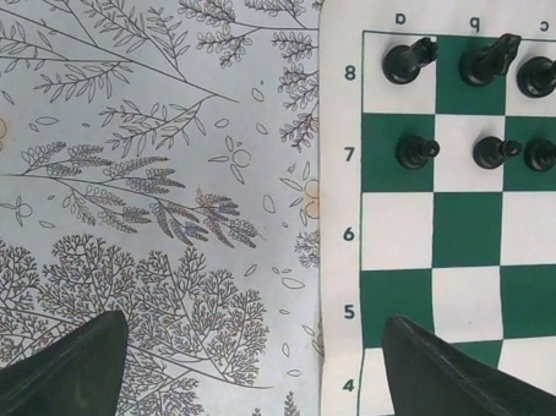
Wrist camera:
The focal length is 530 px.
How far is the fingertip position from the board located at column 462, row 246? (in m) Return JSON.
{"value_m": 0.151}
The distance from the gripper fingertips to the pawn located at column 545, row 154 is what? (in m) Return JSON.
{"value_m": 0.188}
